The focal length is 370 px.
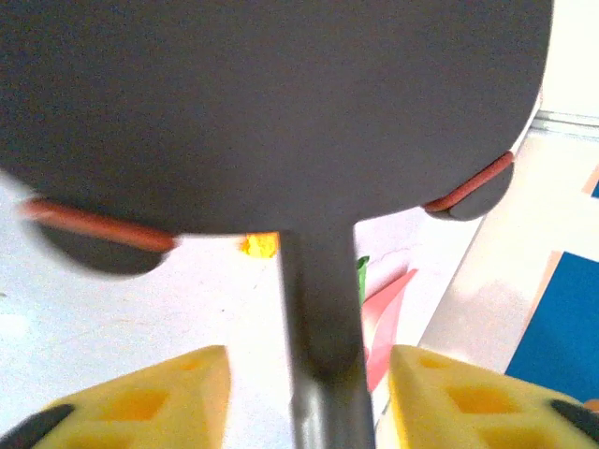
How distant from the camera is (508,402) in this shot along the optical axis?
68mm

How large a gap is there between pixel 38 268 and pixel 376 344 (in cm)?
41.9

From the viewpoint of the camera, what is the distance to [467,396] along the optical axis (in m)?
0.074

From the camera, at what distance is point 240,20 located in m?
0.074

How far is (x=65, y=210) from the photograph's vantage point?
0.072 m

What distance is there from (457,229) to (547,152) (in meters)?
0.305

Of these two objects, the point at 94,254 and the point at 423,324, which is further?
the point at 423,324

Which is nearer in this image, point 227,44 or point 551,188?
point 227,44

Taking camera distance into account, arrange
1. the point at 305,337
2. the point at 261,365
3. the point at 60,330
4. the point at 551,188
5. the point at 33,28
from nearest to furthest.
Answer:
the point at 33,28
the point at 305,337
the point at 60,330
the point at 261,365
the point at 551,188

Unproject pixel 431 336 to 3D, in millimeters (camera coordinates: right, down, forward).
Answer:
(247, 211, 687)

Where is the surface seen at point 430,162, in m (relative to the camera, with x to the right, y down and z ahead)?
(0.033, -0.016, 0.093)

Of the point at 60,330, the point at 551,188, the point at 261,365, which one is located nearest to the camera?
the point at 60,330

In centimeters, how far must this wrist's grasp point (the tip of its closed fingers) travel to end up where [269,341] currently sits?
24.1

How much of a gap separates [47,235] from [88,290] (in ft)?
0.459

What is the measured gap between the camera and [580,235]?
2.061ft

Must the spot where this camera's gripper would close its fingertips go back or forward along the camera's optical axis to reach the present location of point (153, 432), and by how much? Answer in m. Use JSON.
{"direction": "back", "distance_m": 0.034}

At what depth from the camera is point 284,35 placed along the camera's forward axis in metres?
0.077

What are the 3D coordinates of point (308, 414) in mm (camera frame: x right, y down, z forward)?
(2, 48, 91)

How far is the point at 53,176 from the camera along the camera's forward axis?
0.069m

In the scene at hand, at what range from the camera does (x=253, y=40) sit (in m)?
0.075

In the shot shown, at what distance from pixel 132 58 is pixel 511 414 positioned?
0.307 ft

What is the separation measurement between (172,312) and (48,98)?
0.632 feet

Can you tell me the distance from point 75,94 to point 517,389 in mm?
100

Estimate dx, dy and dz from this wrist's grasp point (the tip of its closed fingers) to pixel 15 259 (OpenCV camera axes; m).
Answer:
(-0.130, -0.019, 0.071)

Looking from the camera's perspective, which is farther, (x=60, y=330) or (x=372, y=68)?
(x=60, y=330)

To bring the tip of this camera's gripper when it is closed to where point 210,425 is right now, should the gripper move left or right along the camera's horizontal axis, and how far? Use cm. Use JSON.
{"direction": "left", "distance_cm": 2.2}

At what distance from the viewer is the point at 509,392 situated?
0.226 ft
